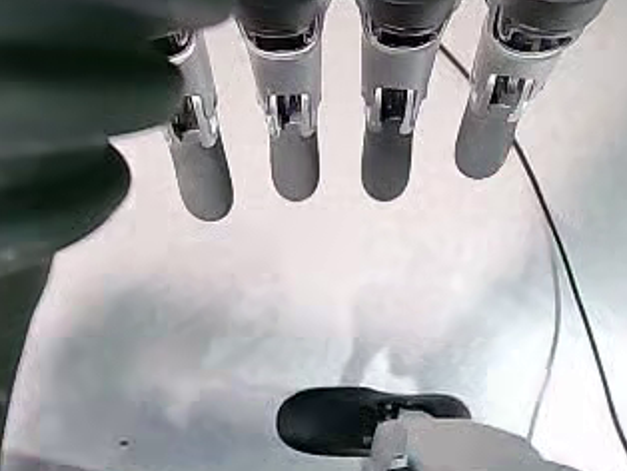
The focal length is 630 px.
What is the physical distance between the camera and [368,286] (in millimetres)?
611

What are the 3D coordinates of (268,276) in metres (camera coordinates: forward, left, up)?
(0.622, 0.044, -0.040)

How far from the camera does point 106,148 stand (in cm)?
6.0

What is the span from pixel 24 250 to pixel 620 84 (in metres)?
0.649

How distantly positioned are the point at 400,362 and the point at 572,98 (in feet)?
0.951

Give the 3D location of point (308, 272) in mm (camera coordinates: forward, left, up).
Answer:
(618, 5, -36)

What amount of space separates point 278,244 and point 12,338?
56.7 centimetres

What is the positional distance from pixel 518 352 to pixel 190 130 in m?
0.496

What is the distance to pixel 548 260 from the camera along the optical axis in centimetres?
59.9

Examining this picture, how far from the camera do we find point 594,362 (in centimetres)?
58.7

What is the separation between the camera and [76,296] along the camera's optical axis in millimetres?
638

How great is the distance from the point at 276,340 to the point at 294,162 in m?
0.455

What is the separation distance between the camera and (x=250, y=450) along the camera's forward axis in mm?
608

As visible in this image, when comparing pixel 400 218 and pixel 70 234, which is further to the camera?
pixel 400 218

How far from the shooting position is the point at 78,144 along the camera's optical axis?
4.9 cm

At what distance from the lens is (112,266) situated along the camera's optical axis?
2.091ft

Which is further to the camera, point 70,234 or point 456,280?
point 456,280

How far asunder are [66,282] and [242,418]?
221 millimetres

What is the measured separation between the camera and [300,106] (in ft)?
0.512

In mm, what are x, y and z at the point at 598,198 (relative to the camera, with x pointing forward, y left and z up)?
(601, -266, 33)
